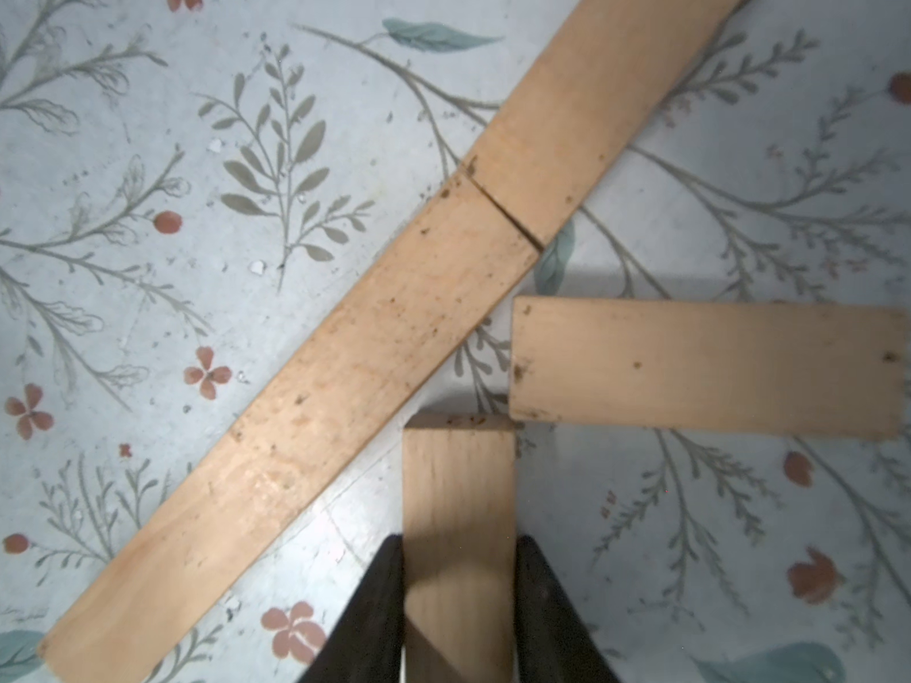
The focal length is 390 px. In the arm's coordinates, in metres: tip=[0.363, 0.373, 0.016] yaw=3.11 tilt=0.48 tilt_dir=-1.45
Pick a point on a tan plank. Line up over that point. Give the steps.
Tan plank: pixel (456, 478)
Spot straight below the gripper: (465, 559)
Gap right in the picture ≈ -0.001 m
Gap up in the picture ≈ 0.022 m
Picture right, in the arm's axes = (cos(yaw), sin(yaw)) = (cos(3.11), sin(3.11)) = (-1.000, 0.032)
Picture up, in the arm's axes = (-sin(yaw), cos(yaw)) = (-0.032, -1.000)
Move = gap right · picture right + gap up · picture up = -0.001 · (-1.000, 0.032) + 0.022 · (-0.032, -1.000) = (0.000, -0.022) m
Target = tip + move = (0.363, 0.373) + (0.000, -0.022) = (0.363, 0.351) m
Length of the move = √(0.000² + (-0.022)²) = 0.022 m
Lined up to begin with (within 0.02 m)? 0.022 ≥ 0.02, so no
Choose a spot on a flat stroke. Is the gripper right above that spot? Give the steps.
Flat stroke: pixel (704, 371)
Spot straight below the gripper: (465, 559)
Gap right in the picture ≈ 0.050 m
Gap up in the picture ≈ 0.045 m
Picture right, in the arm's axes = (cos(yaw), sin(yaw)) = (cos(3.11), sin(3.11)) = (-1.000, 0.032)
Picture up, in the arm's axes = (-sin(yaw), cos(yaw)) = (-0.032, -1.000)
Move = gap right · picture right + gap up · picture up = 0.050 · (-1.000, 0.032) + 0.045 · (-0.032, -1.000) = (-0.051, -0.043) m
Target = tip + move = (0.363, 0.373) + (-0.051, -0.043) = (0.312, 0.330) m
Length of the move = √((-0.051)² + (-0.043)²) = 0.067 m
Lined up (within 0.02 m)? 0.067 ≥ 0.02, so no
